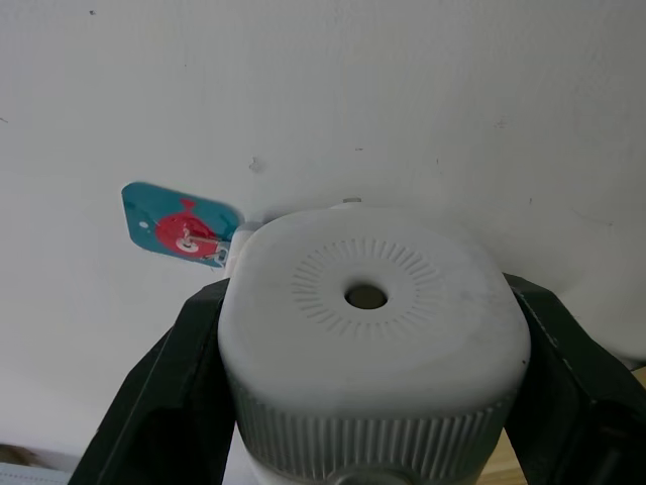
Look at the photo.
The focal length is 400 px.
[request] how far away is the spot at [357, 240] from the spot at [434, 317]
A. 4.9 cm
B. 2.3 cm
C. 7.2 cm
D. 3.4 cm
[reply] B
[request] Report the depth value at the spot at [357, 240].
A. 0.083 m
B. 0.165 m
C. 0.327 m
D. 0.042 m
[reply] A
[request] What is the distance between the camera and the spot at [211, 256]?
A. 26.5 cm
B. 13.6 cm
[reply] A
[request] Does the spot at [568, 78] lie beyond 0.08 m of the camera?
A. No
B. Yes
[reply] B
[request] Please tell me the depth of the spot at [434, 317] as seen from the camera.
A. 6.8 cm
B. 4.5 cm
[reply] A
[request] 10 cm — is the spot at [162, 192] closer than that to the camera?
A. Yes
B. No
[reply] B
